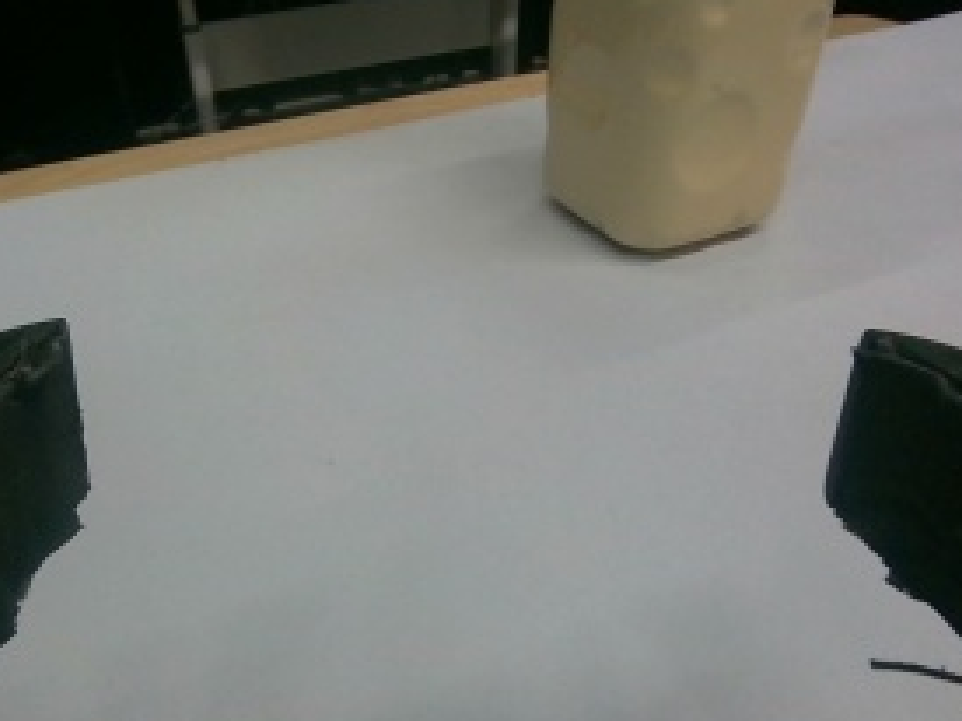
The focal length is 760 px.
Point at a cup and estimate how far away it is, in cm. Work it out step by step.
Position in the image: (680, 92)
Opposite edges: (551, 68), (809, 85)
Apparent size = √((809 − 551)² + (85 − 68)²) = 259 px
Actual size ≈ 9.7 cm
Depth = focal length × actual size / apparent size = 760 × 9.7 / 259 = 28.5 cm
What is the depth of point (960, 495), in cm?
7.4
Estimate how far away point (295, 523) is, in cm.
21.1
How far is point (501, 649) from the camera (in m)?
0.18
